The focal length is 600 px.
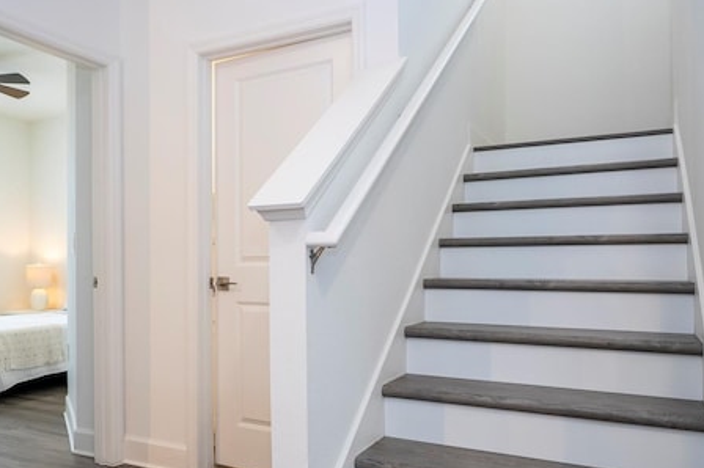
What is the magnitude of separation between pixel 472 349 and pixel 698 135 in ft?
3.35

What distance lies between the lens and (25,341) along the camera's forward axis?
4680mm

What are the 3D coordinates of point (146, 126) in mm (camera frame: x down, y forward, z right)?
(-557, 3046, -1064)

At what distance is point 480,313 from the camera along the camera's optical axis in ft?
7.98

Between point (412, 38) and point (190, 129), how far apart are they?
1.13 meters

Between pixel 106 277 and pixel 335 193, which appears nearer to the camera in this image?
pixel 335 193

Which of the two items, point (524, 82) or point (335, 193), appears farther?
point (524, 82)

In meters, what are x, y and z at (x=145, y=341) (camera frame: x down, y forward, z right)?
(0.56, 2.98, -1.07)

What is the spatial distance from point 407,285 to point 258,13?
4.89ft

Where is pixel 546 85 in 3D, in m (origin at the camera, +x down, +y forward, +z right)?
(-1.09, 4.66, 1.42)

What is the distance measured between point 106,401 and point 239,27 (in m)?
2.00

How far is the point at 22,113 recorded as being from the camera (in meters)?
6.66

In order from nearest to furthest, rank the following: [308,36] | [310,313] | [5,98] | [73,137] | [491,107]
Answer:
1. [310,313]
2. [308,36]
3. [73,137]
4. [491,107]
5. [5,98]

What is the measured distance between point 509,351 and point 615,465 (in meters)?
0.48

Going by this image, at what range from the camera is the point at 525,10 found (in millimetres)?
4745

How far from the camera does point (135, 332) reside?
9.84 ft

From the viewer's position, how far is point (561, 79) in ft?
15.2

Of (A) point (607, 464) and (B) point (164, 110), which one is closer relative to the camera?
(A) point (607, 464)

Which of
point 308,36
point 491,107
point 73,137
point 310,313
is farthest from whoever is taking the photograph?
point 491,107

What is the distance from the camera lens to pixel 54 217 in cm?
681

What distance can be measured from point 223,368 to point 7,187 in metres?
5.27

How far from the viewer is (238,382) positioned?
9.40ft

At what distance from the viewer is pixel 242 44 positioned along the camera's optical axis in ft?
9.45
